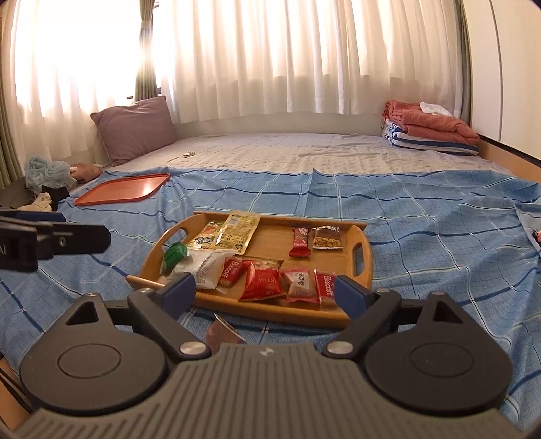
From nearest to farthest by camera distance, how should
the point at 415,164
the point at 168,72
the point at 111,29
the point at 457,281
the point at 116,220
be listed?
the point at 457,281
the point at 116,220
the point at 415,164
the point at 111,29
the point at 168,72

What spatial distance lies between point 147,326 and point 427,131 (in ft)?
4.712

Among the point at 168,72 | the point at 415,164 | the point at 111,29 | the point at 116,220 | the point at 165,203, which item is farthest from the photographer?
the point at 168,72

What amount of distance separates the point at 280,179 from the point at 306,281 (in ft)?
1.646

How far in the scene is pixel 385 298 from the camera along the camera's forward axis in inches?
3.29

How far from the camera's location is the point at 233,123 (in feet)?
5.696

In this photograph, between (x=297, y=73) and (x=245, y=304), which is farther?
(x=297, y=73)

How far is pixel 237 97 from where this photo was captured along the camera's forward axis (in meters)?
1.638

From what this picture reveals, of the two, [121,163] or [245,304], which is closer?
[245,304]

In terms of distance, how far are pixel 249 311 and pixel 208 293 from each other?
3.01 inches

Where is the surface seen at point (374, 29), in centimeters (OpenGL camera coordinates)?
(69.9, 122.9, -121.7)

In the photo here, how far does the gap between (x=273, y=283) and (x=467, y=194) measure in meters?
0.647

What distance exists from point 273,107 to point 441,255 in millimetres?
1506

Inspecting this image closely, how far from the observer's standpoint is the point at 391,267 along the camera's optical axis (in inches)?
15.10

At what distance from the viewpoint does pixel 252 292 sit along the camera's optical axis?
322 mm

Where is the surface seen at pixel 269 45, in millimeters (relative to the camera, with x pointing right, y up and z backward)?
(8, 1137, -1405)

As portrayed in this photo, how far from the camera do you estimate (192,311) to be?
331 millimetres

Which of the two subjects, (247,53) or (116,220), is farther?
(247,53)

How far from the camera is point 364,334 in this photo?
62 mm

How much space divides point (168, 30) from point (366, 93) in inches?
61.07

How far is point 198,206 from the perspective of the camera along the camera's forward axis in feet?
2.117

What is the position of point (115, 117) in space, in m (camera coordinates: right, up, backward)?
(-0.945, 0.609, -1.267)

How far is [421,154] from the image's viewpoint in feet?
3.503
